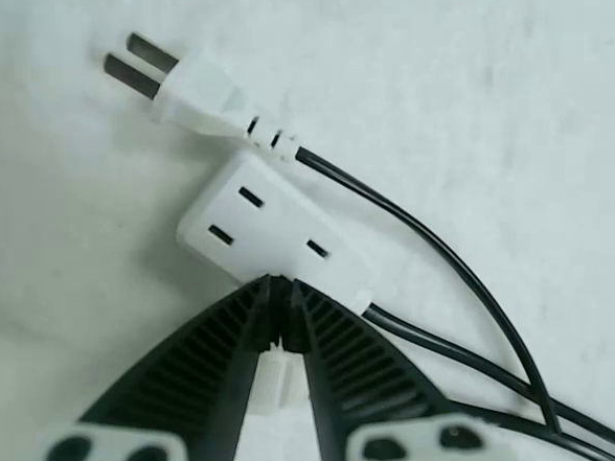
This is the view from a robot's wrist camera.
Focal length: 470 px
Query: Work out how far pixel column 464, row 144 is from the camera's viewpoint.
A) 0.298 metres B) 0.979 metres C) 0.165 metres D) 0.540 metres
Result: C) 0.165 metres
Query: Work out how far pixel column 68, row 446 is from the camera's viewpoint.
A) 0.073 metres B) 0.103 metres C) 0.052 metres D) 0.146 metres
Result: A) 0.073 metres
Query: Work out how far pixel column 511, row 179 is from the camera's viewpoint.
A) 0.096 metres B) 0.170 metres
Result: B) 0.170 metres
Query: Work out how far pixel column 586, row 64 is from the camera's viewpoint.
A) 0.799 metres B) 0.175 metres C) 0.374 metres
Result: B) 0.175 metres
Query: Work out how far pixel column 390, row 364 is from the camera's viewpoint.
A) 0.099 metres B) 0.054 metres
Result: A) 0.099 metres
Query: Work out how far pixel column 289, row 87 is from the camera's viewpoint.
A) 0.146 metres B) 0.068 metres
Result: A) 0.146 metres
